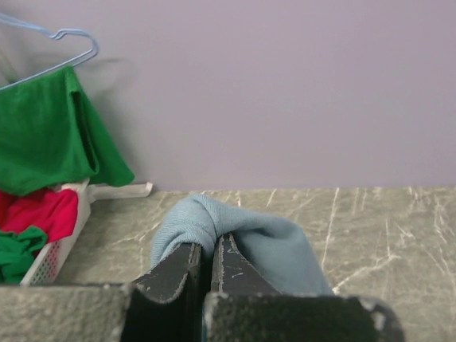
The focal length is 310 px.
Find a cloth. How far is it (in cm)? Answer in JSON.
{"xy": [40, 135], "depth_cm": 64.4}
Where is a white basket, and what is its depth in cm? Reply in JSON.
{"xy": [44, 271], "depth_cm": 59.8}
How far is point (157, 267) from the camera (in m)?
0.09
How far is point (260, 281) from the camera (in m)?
0.08
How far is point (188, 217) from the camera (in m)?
0.13
